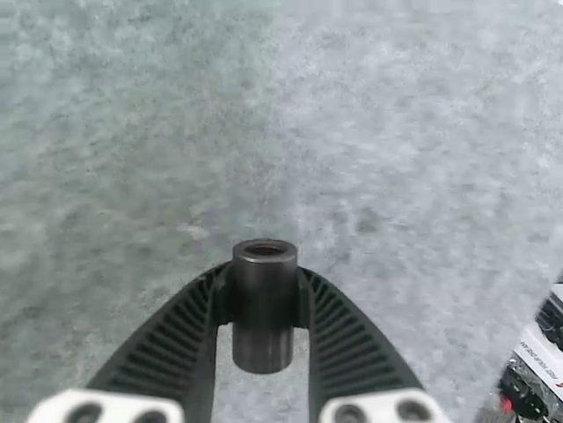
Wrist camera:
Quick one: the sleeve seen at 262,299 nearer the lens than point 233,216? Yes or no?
Yes.
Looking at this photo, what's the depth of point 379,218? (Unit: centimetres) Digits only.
18.7
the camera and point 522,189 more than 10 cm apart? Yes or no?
Yes.
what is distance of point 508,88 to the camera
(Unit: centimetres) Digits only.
22.7
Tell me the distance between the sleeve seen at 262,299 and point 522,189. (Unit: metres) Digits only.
0.176
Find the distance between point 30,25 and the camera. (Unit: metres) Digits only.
0.146
